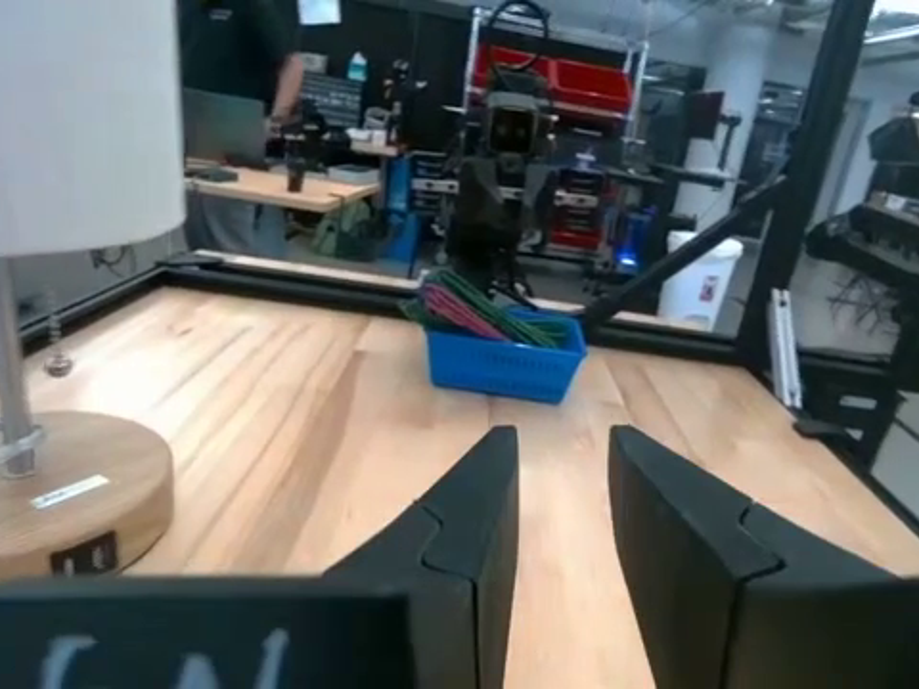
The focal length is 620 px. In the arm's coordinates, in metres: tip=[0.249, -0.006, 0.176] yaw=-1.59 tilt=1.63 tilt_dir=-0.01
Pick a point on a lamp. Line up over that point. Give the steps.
Lamp: pixel (35, 79)
Where the gripper would land: below the picture
Offset right in the picture ≈ -0.189 m
Offset up in the picture ≈ 0.133 m
Picture right, in the arm's axes = (cos(yaw), sin(yaw)) = (cos(-1.59), sin(-1.59)) = (-0.019, -1.000)
Picture up, in the arm's axes = (-sin(yaw), cos(yaw)) = (1.000, -0.019)
Move = offset right * picture right + offset up * picture up = -0.189 * (-0.019, -1.000) + 0.133 * (1.000, -0.019) = (0.137, 0.186) m
New position = tip + move = (0.249, -0.006) + (0.137, 0.186) = (0.386, 0.180) m
Length of the move = sqrt(0.137^2 + 0.186^2) = 0.231 m
Already lined up (within 0.02 m)? 0.231 >= 0.02, so no
